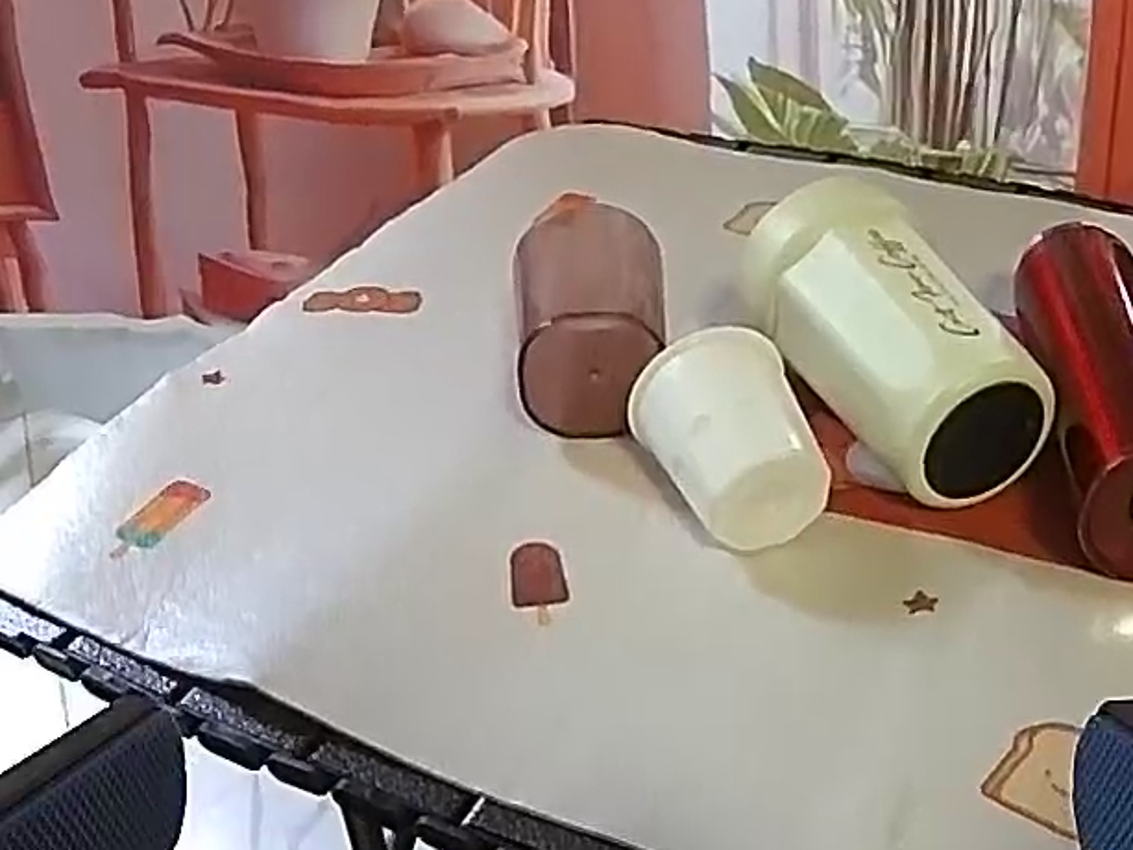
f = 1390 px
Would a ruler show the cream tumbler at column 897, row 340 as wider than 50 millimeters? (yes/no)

Yes.

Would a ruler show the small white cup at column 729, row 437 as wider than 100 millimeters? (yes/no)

No.

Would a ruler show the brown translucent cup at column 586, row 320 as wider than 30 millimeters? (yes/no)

Yes.

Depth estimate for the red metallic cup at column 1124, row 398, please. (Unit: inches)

Looks like 20 inches.

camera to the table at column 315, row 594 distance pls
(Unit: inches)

20 inches from the camera.

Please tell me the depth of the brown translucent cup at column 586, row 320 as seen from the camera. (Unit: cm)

I'd estimate 56 centimeters.

